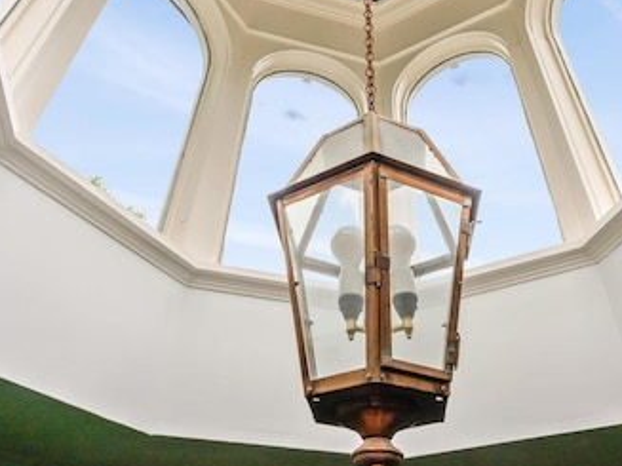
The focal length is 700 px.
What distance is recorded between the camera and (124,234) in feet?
8.21

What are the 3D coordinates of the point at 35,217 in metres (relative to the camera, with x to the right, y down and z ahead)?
(-0.86, -0.05, 2.23)

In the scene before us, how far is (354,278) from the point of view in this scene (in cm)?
130

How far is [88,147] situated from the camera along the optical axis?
2.83m

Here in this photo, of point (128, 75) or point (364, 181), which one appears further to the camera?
point (128, 75)

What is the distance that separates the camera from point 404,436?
8.97 feet

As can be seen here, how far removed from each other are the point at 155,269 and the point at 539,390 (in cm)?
151

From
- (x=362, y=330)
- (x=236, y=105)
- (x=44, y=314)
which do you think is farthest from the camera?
(x=236, y=105)

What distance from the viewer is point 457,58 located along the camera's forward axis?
3.55m

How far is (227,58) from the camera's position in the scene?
338 centimetres

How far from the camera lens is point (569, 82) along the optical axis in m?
3.09

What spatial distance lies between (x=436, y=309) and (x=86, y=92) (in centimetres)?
206

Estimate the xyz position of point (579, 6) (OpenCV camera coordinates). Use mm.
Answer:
(1240, -1047, 3118)

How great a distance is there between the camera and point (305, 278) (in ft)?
4.65

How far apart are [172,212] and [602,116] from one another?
6.34 ft

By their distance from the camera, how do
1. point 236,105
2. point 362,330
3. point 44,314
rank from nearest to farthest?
point 362,330 → point 44,314 → point 236,105

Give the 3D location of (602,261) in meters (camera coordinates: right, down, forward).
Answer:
(1.08, 0.10, 2.53)

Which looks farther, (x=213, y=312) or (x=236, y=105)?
(x=236, y=105)

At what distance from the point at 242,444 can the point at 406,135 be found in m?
1.69

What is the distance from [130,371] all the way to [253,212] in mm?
970

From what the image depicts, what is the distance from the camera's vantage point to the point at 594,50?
3.03m

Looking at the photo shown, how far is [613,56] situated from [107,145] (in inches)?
86.4

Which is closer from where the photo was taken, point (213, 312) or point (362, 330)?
point (362, 330)
